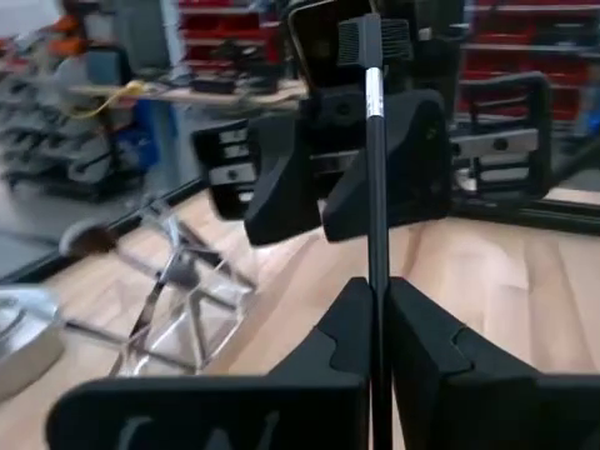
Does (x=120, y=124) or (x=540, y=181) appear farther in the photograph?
(x=120, y=124)

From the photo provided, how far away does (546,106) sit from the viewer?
0.545 ft

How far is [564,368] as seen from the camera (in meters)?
0.320

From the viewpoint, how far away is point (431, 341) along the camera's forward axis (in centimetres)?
6.7

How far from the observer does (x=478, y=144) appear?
18.5 cm

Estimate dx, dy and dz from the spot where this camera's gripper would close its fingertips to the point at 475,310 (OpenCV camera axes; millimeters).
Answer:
(157, 67, 287)

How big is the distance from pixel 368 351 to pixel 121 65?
8.776 feet

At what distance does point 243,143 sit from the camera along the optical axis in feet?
0.746

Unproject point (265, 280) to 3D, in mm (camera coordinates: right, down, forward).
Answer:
(-38, 63, 468)

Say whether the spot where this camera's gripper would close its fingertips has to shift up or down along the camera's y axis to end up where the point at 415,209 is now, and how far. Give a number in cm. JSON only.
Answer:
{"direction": "up", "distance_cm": 2.7}

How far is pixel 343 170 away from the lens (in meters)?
0.206

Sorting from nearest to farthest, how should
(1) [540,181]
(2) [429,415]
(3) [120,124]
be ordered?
(2) [429,415], (1) [540,181], (3) [120,124]

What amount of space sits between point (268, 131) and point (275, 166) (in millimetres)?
25

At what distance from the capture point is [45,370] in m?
0.361

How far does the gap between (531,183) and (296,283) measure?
1.030ft

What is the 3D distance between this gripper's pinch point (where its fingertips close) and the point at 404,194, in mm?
84

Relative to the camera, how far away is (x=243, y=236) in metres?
0.565

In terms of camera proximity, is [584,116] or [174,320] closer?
[174,320]

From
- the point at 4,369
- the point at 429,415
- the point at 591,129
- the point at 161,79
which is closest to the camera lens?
the point at 429,415

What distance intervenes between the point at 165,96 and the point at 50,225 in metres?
1.155

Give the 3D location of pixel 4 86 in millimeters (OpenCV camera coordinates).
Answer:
(-1871, -880, 2772)

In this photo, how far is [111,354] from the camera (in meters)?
0.375

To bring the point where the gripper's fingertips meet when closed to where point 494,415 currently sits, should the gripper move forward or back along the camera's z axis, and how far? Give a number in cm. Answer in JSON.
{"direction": "back", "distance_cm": 6.5}

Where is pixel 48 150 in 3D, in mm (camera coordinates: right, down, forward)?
(-1637, -486, 2814)

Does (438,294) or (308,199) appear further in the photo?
(438,294)

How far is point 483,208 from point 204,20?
4264 millimetres

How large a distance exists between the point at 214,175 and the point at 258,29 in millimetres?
4202
